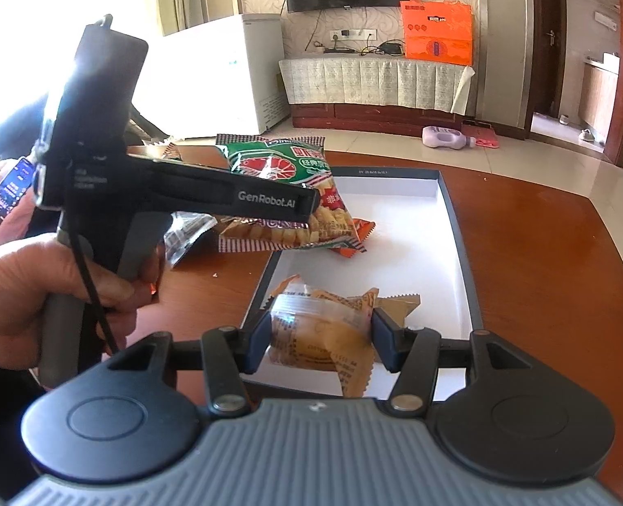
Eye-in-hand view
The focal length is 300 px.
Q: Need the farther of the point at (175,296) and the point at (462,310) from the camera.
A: Of the point at (175,296) and the point at (462,310), the more distant from the viewpoint is the point at (175,296).
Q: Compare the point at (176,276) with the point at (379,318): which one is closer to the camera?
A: Of the point at (176,276) and the point at (379,318), the shallower in depth is the point at (379,318).
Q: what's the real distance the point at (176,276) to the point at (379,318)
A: In the real scene, the point at (176,276) and the point at (379,318) are separated by 27.6 centimeters, point to point.
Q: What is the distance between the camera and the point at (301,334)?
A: The point at (301,334) is at a depth of 11.4 centimeters.
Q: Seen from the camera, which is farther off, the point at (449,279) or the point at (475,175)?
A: Comparing the point at (449,279) with the point at (475,175), the object at greater depth is the point at (475,175).
